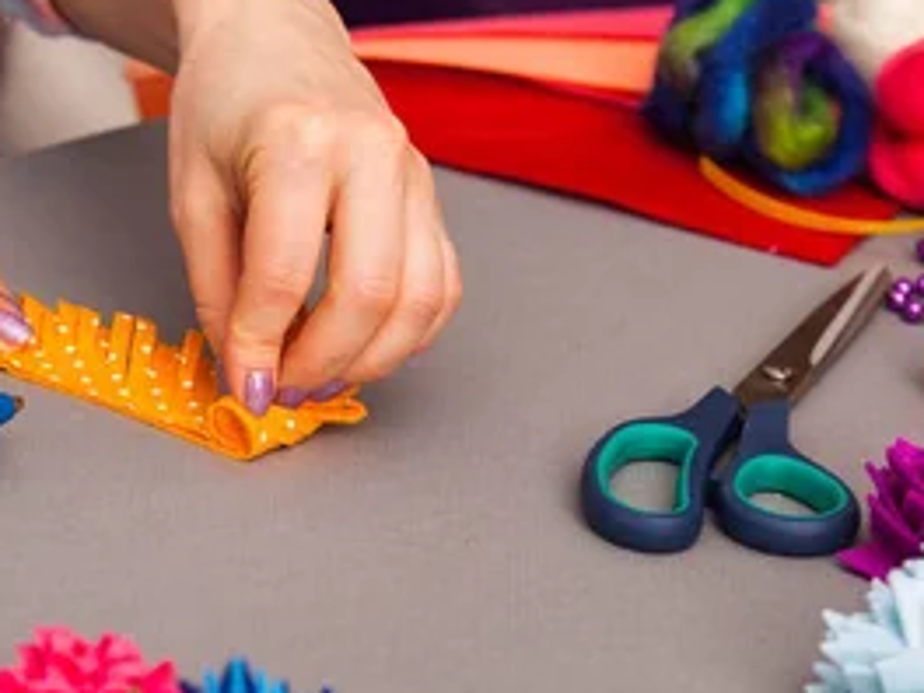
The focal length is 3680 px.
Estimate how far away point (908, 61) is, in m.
1.436
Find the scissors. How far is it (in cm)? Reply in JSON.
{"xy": [747, 446], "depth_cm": 120.8}
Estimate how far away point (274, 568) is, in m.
1.142
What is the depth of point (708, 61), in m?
1.454
